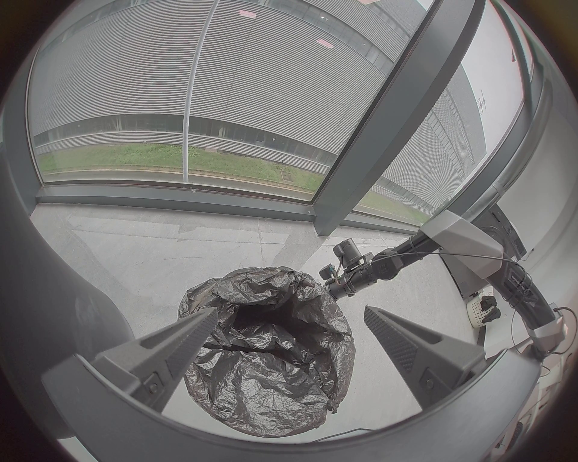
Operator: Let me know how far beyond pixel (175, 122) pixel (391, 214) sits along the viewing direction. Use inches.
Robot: ~26.9 inches
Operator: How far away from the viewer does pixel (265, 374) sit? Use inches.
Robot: ~6.6 inches
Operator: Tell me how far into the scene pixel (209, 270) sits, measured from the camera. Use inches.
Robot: ~16.7 inches
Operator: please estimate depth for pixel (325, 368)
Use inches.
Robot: ~7.3 inches
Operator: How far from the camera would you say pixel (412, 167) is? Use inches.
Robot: ~27.2 inches
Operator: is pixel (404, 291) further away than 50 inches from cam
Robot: nope
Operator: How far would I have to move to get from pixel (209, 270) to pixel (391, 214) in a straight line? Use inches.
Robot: ~46.8 inches
